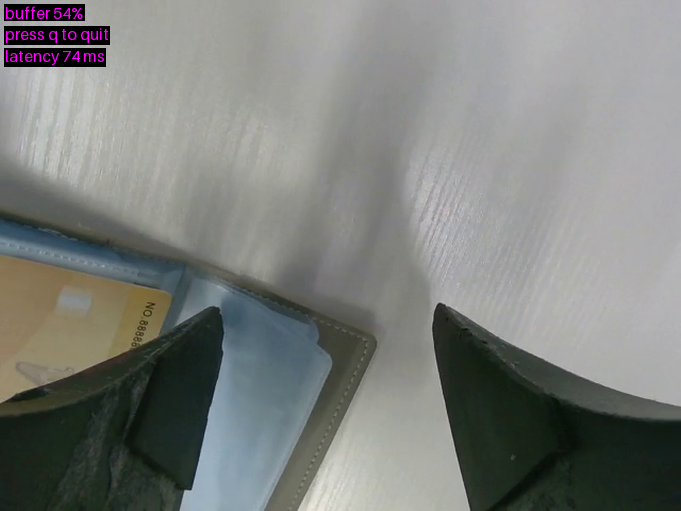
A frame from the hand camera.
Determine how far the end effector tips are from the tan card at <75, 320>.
~8.3 centimetres
